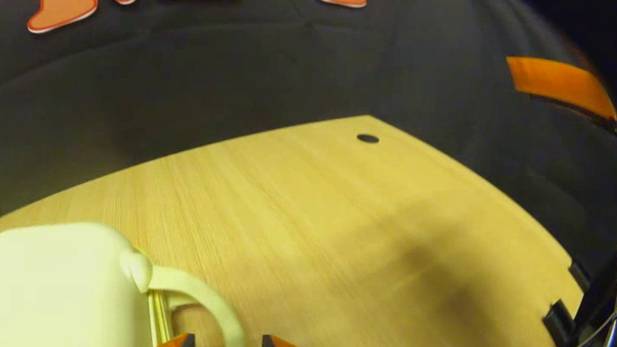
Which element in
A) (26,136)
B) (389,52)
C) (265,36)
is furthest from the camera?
(389,52)

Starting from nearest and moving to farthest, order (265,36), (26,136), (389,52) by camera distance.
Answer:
1. (26,136)
2. (265,36)
3. (389,52)

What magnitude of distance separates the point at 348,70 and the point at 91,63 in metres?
0.604

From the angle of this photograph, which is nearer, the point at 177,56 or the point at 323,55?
the point at 177,56

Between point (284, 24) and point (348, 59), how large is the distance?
216 mm

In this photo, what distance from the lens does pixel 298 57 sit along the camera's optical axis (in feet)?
1.981

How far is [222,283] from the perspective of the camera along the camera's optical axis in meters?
0.283

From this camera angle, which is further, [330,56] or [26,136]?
[330,56]

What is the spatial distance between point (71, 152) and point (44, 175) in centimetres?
8.8

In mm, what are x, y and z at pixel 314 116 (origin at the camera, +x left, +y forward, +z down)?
(-24, 731, -174)

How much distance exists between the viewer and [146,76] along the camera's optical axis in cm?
42.9

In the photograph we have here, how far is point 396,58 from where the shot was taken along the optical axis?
0.784 metres

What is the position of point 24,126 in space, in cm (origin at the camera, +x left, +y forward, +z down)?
(48.8, 29.5, -14.3)

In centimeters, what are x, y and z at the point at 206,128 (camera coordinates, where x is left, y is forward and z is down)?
(21.6, 57.1, -11.9)

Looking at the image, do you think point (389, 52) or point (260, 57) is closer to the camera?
point (260, 57)

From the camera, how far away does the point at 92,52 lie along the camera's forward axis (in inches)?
13.13

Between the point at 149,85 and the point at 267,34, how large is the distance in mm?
275

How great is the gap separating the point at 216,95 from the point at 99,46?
0.271 meters

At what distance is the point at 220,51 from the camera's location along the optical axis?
1.608 ft

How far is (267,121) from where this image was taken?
653 mm

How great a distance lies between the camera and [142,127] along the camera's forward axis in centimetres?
47.7

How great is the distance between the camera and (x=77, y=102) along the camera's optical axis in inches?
14.12

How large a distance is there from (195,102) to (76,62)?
26.3 centimetres
